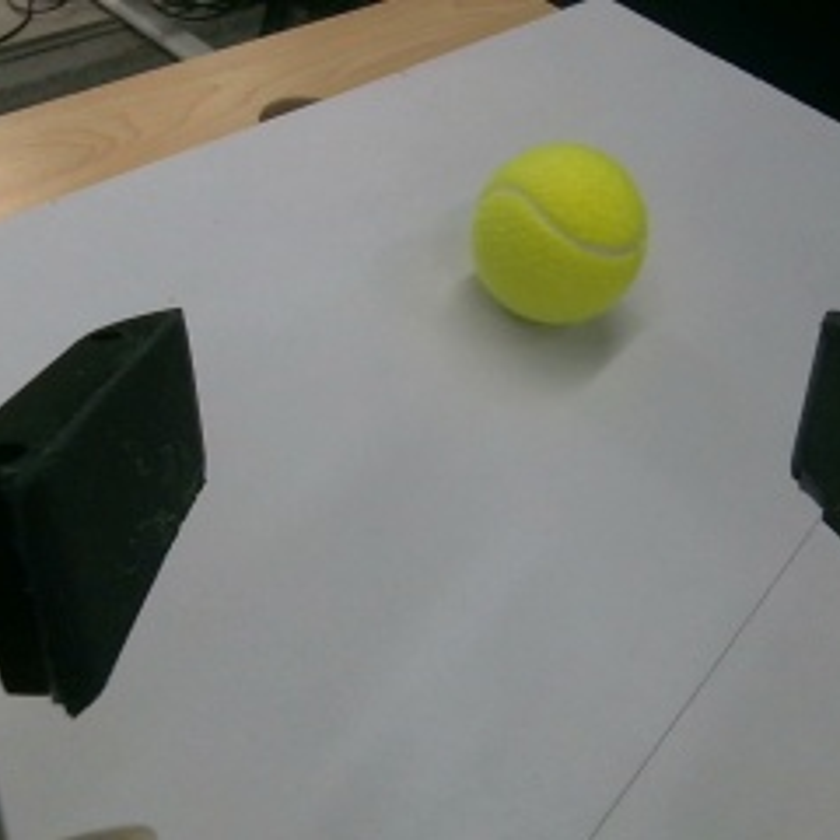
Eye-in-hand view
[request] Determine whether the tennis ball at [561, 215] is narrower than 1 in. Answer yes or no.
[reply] No
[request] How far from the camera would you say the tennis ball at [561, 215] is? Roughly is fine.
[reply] 10 in
